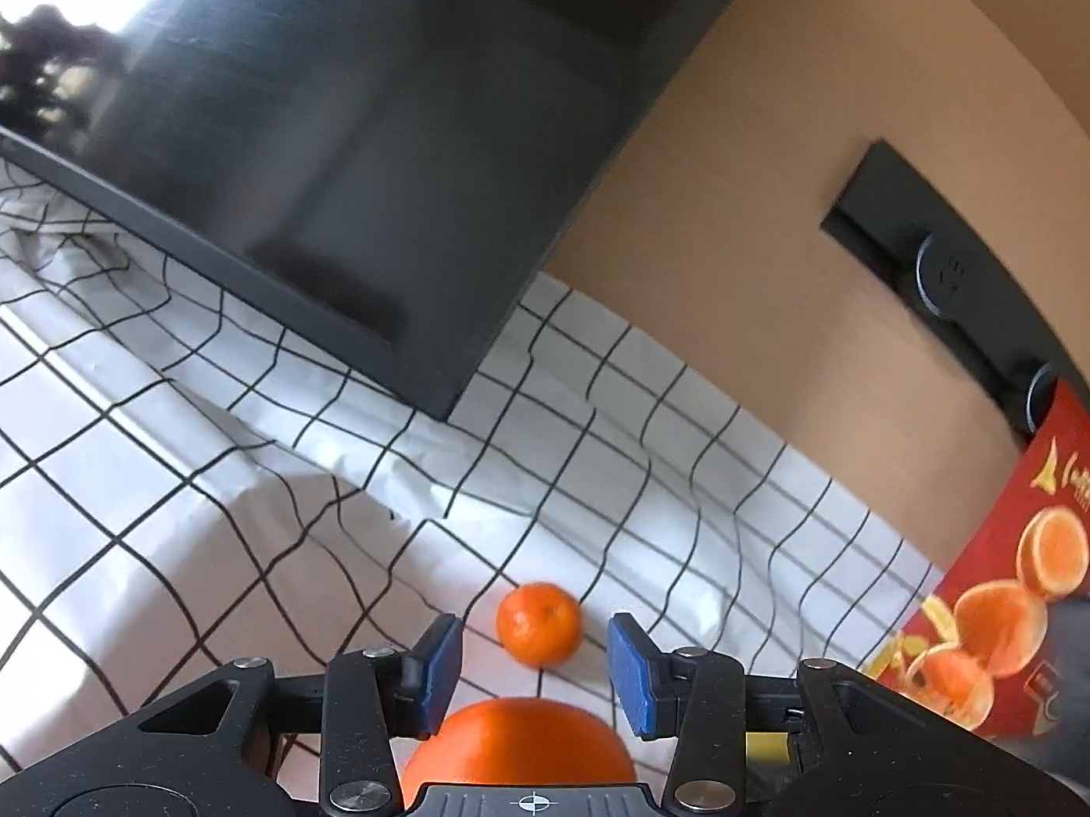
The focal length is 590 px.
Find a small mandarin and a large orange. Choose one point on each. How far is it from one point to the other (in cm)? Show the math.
Small mandarin: at (539, 625), depth ≈ 28.5 cm
Large orange: at (523, 739), depth ≈ 16.0 cm
Gap in the image plane ≈ 0.8 cm
Depth gap = 28.5 - 16.0 = 12.5 cm
Distance = √(gap in the image plane² + depth gap²) = √(0.8² + 12.5²) = 12.5 cm
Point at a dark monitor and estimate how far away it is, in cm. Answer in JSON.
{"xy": [296, 163], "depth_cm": 22.3}
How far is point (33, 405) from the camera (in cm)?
16.2
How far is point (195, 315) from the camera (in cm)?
32.3
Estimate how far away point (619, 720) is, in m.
0.299
